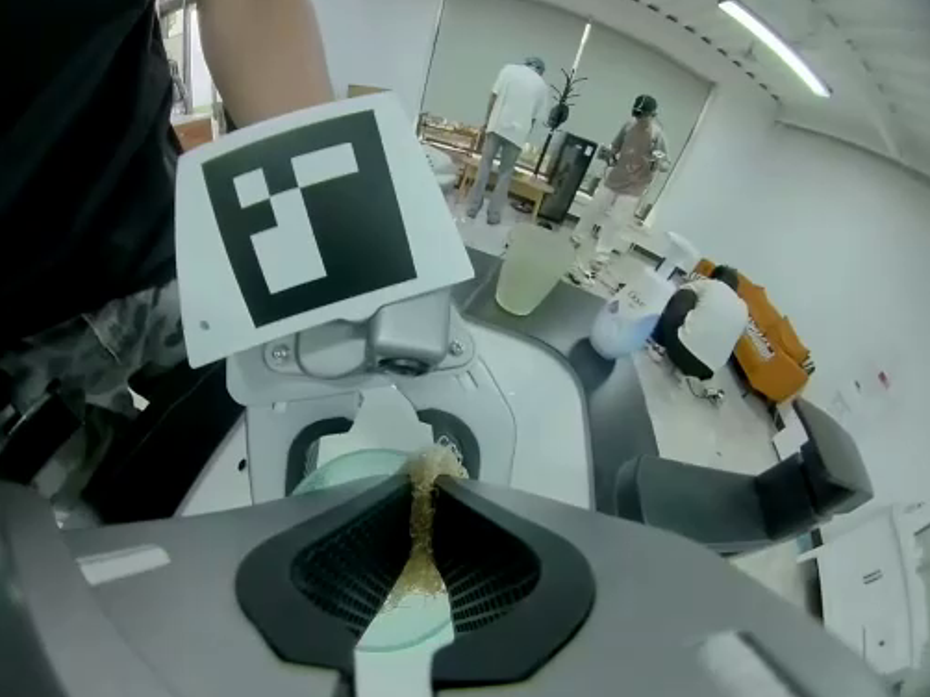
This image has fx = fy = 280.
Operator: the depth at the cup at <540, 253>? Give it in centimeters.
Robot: 30.2 cm
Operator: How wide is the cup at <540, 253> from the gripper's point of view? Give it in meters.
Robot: 0.071 m
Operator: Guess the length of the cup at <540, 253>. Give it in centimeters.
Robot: 10.7 cm
